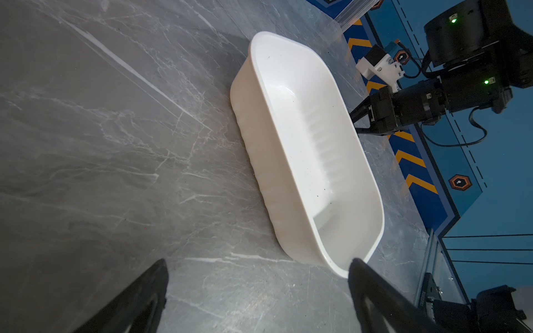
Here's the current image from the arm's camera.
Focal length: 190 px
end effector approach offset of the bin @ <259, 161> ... 0.116 metres.
